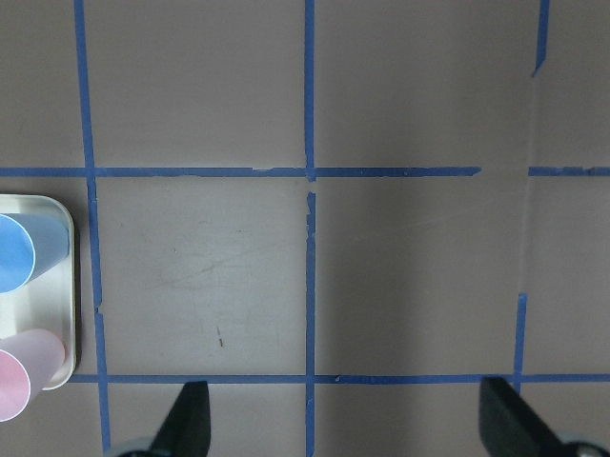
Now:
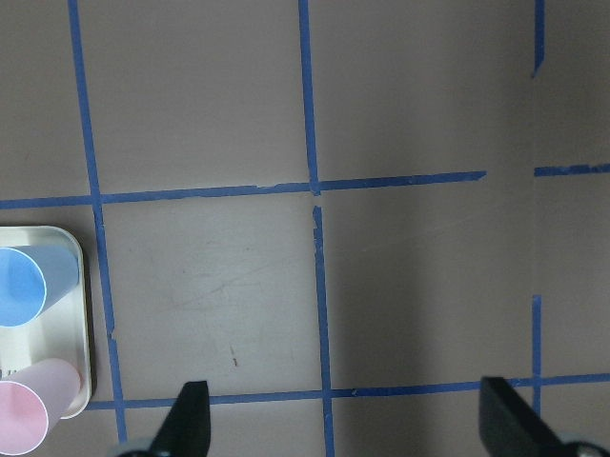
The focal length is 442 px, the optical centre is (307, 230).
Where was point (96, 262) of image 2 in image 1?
[87, 235]
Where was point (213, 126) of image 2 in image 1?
[212, 105]
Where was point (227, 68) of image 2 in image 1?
[229, 47]
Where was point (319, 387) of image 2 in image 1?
[303, 372]
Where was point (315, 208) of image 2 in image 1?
[310, 193]
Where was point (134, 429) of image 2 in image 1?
[116, 405]
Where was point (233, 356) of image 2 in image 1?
[220, 337]
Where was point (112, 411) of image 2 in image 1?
[95, 385]
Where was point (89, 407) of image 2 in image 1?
[71, 380]
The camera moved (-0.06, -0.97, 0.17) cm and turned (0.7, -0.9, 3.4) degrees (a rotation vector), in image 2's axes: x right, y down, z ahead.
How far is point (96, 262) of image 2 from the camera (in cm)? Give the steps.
Same point in image 1: (87, 235)
Lens distortion: small
Without the rotation = (87, 235) rotated by (-0.7, 0.9, -3.4) degrees = (96, 253)
Shift in y = 253 − 262 = -9 px, too small to triangulate
Estimated depth ≈ 49.2 cm
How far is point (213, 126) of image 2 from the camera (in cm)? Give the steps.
Same point in image 1: (212, 105)
Lens distortion: small
Without the rotation = (212, 105) rotated by (-0.7, 0.9, -3.4) degrees = (213, 117)
Shift in y = 117 − 126 = -9 px, too small to triangulate
Estimated depth ≈ 47.3 cm
